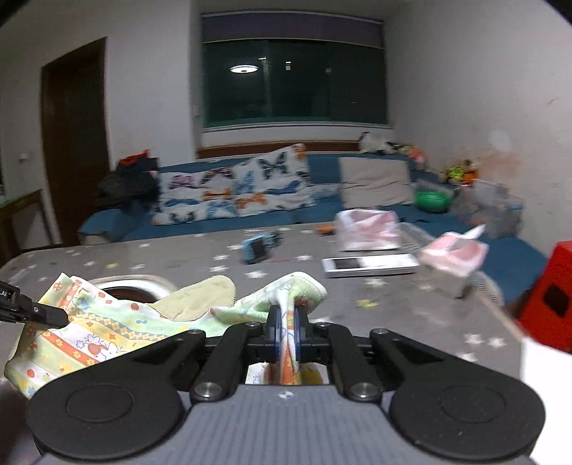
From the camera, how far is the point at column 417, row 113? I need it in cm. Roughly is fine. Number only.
215

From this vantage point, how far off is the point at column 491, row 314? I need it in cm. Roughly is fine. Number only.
29

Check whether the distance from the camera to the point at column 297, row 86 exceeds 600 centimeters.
no

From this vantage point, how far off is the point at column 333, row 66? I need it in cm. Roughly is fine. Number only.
244

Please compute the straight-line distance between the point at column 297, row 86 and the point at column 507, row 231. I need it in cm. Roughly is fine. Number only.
242

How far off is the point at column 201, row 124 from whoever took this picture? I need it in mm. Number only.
2365

